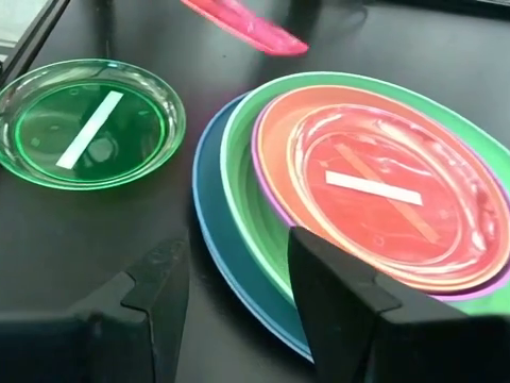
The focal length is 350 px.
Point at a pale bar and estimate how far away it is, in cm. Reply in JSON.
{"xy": [396, 192], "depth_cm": 25.3}
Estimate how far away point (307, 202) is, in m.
0.21
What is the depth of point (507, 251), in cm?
20.8
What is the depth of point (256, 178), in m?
0.22
